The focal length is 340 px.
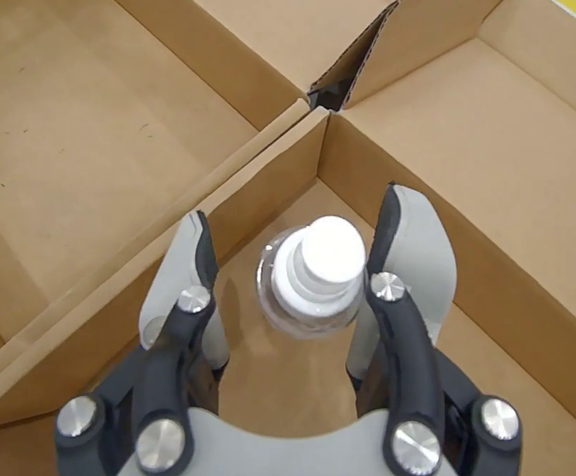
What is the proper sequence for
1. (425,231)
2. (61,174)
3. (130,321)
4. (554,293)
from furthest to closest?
(61,174) → (130,321) → (554,293) → (425,231)

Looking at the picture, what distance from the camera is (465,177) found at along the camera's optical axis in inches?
6.48

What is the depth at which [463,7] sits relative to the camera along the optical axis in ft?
0.653

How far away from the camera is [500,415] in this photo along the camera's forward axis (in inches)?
2.64

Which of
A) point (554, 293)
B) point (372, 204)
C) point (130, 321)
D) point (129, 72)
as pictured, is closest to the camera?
point (554, 293)

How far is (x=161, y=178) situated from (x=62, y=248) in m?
0.073

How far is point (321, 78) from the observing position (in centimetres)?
16.4

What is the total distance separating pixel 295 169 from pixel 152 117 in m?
0.122

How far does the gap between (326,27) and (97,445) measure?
23.1 centimetres

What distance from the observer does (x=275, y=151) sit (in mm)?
159

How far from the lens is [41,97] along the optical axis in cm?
24.0

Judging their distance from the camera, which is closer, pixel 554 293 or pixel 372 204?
pixel 554 293

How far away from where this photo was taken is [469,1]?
202mm

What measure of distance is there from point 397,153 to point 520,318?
0.353 feet

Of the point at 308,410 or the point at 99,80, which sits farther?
the point at 99,80

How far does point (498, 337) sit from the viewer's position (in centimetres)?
19.8

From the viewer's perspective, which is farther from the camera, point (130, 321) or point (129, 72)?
point (129, 72)

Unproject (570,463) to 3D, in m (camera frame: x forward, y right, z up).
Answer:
(0.186, 0.162, -0.131)

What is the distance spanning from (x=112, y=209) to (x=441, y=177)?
19.7cm

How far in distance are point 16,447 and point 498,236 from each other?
23.3cm

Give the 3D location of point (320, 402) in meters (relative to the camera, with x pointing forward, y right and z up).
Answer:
(0.194, 0.017, -0.091)

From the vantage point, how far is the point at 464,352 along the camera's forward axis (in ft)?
0.662

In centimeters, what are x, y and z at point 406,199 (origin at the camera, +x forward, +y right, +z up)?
(10.5, 3.6, 1.2)
